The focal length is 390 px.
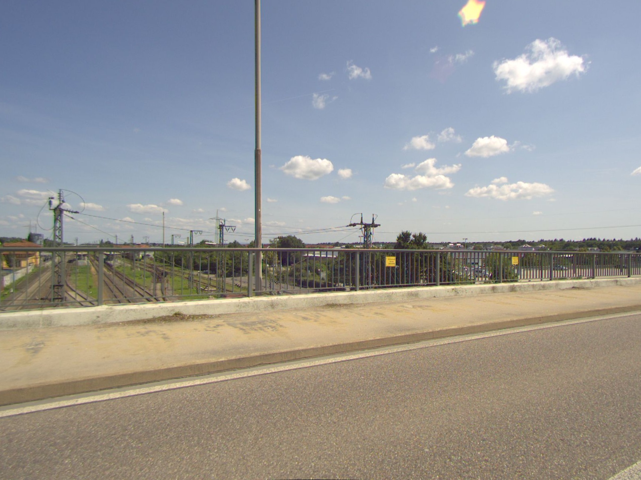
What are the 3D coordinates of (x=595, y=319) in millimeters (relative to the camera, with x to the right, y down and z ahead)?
(5393, 1494, 7756)

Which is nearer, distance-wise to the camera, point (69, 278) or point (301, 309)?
point (69, 278)

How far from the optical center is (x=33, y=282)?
5.82 metres

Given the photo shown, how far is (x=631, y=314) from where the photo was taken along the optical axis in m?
8.46

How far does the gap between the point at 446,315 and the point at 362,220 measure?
2388 centimetres

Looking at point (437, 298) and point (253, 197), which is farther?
point (437, 298)

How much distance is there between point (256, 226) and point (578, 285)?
10.8m

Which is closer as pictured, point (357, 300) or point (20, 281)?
point (20, 281)

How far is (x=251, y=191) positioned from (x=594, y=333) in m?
6.54

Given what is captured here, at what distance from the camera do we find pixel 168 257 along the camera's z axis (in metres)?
6.81

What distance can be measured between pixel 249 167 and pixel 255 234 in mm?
1278

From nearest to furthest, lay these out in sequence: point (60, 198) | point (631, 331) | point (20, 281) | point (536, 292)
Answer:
point (20, 281) < point (631, 331) < point (536, 292) < point (60, 198)

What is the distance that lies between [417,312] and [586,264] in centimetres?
998

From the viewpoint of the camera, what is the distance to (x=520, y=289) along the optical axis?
11.1 m

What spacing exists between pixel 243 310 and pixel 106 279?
229 centimetres

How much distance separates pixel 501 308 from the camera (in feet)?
26.0

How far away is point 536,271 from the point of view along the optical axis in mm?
12199

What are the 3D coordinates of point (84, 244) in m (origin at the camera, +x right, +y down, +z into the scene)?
(-3.70, 0.07, 6.18)

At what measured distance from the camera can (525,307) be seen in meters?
8.15

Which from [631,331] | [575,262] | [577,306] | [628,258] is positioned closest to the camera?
[631,331]

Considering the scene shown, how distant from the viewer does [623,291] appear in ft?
37.2

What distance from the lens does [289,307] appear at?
25.5 ft

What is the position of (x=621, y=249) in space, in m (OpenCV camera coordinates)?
(11.31, 0.34, 14.89)
